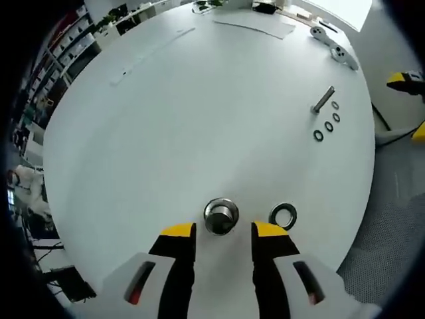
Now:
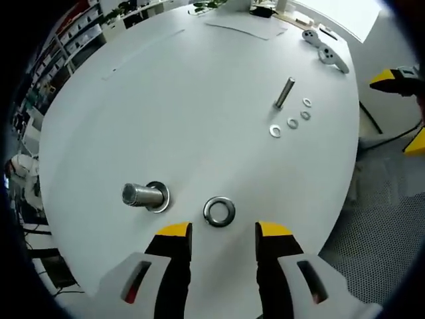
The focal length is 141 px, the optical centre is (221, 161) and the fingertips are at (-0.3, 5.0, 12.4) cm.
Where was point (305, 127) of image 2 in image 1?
[337, 128]
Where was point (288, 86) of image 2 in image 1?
[328, 93]
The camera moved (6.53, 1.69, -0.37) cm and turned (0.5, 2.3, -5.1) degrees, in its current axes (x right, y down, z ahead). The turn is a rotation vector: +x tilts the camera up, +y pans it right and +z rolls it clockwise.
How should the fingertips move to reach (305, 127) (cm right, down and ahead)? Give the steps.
Same point in image 1: (337, 128)
Lens distortion: too large to triangulate
Depth by eye ≈ 18.7 cm
Right of the camera ≈ 13.1 cm
Down from the camera ≈ -5.4 cm
Offset = (right, down, depth) − fingertips = (13.1, -5.4, 18.7) − (-0.3, 5.0, 12.4) = (13.4, -10.4, 6.3) cm
Between the fingers? no
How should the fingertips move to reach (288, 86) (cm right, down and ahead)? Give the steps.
Same point in image 1: (328, 93)
Lens distortion: too large to triangulate
Depth by eye ≈ 14.7 cm
Right of the camera ≈ 8.6 cm
Down from the camera ≈ -9.7 cm
Offset = (right, down, depth) − fingertips = (8.6, -9.7, 14.7) − (-0.3, 5.0, 12.4) = (8.9, -14.7, 2.3) cm
Between the fingers? no
